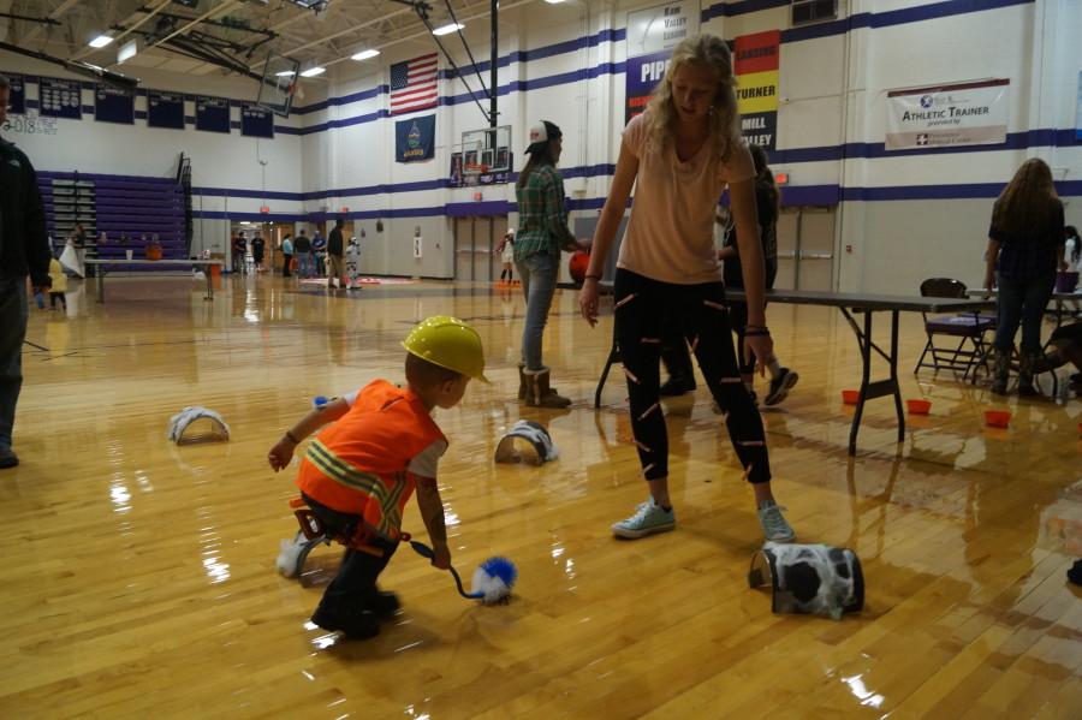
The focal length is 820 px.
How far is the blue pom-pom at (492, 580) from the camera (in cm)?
224.4
